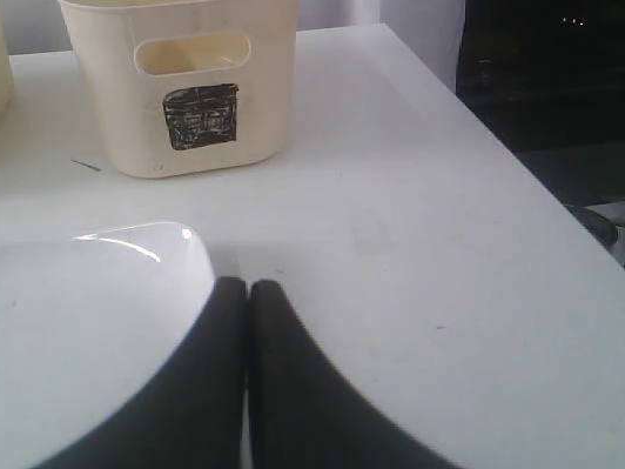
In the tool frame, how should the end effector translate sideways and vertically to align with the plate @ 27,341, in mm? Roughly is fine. 122 millimetres left and 139 millimetres down
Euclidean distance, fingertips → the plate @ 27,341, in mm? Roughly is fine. 255 millimetres
